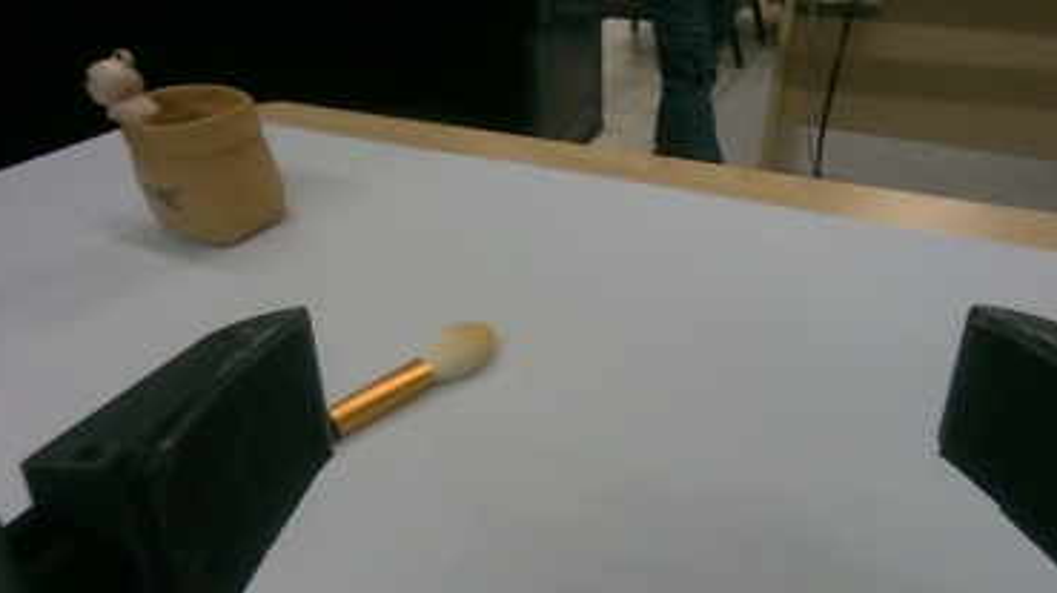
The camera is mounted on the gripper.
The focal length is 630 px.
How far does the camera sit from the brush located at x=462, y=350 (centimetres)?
28.2 centimetres.
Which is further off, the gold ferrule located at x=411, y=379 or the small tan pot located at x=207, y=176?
The small tan pot.
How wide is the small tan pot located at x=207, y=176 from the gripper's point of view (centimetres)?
7.9 centimetres.
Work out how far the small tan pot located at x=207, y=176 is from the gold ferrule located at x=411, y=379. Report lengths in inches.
8.1 inches.
